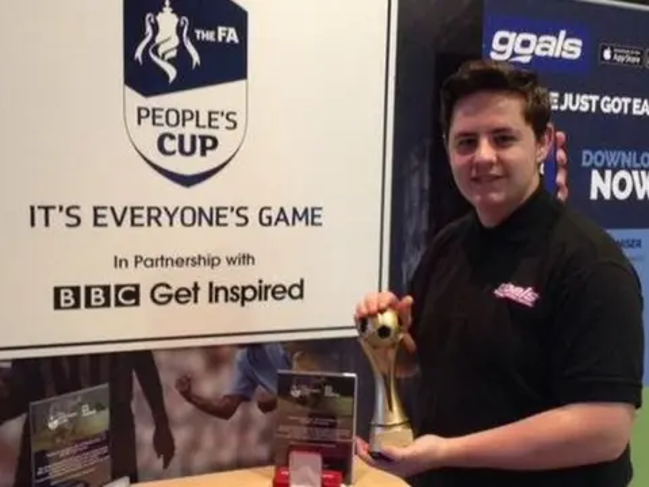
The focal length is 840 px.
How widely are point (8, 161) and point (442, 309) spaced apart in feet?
3.15

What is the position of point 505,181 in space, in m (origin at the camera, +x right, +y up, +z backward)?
(0.32, 0.11, -1.52)

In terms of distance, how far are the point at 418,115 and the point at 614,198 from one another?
26.7 inches

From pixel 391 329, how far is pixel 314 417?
1.22 feet

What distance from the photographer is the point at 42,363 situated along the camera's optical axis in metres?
1.87

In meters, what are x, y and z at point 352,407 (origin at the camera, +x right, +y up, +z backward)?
(0.06, -0.37, -1.89)

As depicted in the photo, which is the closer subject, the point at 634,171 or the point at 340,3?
the point at 340,3

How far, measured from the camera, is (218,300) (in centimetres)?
203

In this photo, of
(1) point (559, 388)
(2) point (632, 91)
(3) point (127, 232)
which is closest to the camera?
(1) point (559, 388)

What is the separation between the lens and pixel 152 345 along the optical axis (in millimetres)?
1973

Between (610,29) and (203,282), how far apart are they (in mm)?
1365

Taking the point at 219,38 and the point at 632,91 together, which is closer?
the point at 219,38

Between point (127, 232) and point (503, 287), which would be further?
point (127, 232)

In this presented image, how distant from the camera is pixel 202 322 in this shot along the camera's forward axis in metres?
2.02

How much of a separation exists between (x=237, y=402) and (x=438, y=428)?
0.65 metres

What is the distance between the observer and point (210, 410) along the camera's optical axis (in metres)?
2.07

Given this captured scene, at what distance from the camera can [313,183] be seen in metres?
2.11

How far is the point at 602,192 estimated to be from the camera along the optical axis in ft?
8.01

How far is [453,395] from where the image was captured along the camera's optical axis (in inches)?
62.2

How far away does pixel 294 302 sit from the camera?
2105 millimetres

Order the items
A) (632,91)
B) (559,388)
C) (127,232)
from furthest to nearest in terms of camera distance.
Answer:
(632,91), (127,232), (559,388)

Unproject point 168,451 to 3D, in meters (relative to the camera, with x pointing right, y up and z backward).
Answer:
(-0.38, -0.50, -2.04)

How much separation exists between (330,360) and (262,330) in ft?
0.71
